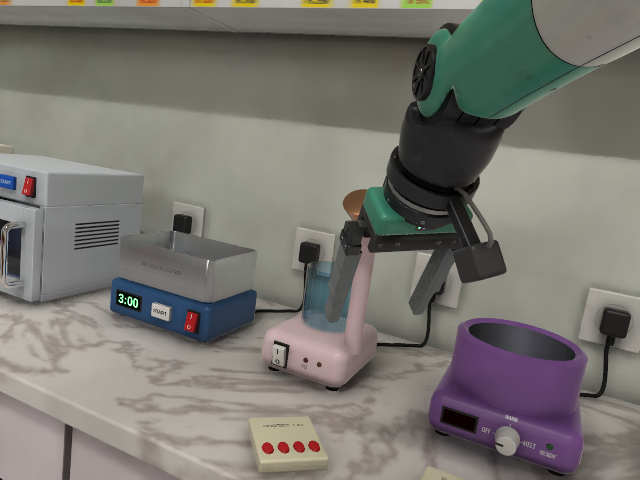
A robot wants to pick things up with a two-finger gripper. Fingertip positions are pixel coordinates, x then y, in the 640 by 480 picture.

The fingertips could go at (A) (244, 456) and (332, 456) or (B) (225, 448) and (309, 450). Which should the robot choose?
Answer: A

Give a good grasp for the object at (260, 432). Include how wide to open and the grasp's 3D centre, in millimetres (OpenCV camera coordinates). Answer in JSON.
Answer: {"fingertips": [[242, 447], [326, 444]], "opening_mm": 90, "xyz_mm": [-36, 214, 522]}

